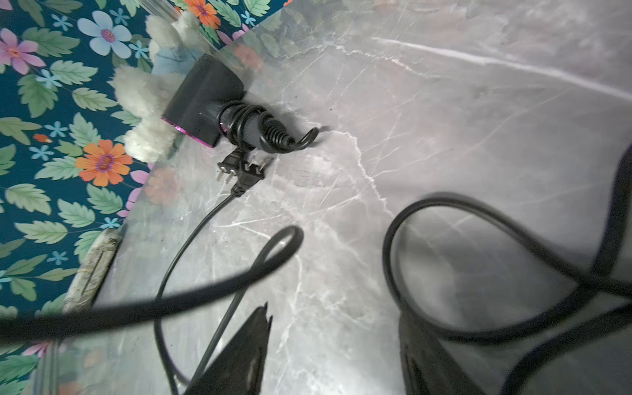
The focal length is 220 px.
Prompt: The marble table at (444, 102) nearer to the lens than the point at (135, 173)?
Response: Yes.

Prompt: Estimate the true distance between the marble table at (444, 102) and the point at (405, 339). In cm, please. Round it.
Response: 14

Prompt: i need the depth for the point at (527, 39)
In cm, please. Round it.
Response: 14

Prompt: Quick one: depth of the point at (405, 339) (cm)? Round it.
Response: 8

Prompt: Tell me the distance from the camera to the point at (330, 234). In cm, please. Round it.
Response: 17

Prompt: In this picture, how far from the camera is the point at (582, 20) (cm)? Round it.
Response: 12

